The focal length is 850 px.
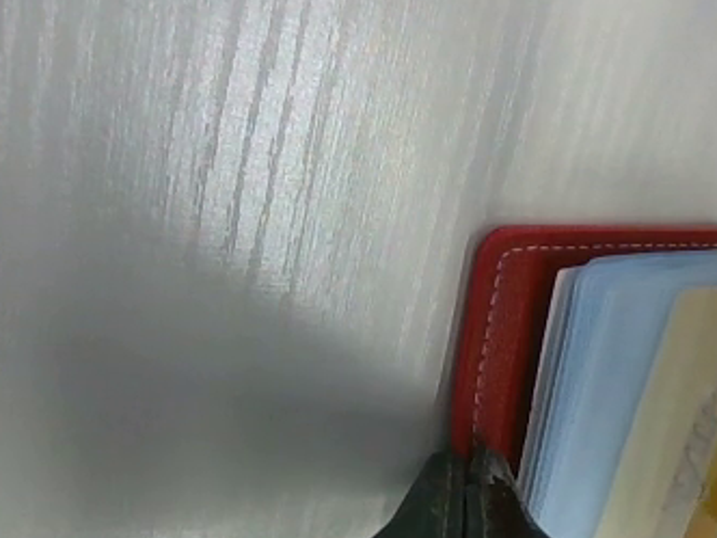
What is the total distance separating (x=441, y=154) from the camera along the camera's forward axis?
0.400 feet

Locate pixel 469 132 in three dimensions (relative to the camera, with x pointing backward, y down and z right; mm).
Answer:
(-123, -19, 16)

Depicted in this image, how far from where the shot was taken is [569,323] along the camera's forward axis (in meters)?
0.137

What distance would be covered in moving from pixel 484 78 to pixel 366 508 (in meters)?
0.071

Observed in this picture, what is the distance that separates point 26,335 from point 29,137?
0.075 feet

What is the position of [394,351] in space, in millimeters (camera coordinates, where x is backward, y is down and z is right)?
(-130, 13, 6)

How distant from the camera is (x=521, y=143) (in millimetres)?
128

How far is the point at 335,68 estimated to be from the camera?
11.0 centimetres

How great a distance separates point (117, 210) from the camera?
103 millimetres

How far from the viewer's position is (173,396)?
11.4cm

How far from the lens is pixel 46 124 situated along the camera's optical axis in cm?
9.6

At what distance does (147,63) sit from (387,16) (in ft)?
0.101

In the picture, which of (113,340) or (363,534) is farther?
(363,534)

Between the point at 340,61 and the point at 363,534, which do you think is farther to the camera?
the point at 363,534

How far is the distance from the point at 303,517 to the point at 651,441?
0.072 meters

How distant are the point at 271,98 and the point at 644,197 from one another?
0.072 meters

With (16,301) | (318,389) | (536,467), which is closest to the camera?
(16,301)

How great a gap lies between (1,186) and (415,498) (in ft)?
0.209

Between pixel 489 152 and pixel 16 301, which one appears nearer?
pixel 16 301

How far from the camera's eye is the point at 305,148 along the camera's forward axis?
11.2 cm

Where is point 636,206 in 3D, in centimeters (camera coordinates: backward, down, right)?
(-14.5, -1.1, 4.9)

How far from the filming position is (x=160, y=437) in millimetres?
115

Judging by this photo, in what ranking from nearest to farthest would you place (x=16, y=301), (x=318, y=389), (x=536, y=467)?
(x=16, y=301) < (x=318, y=389) < (x=536, y=467)
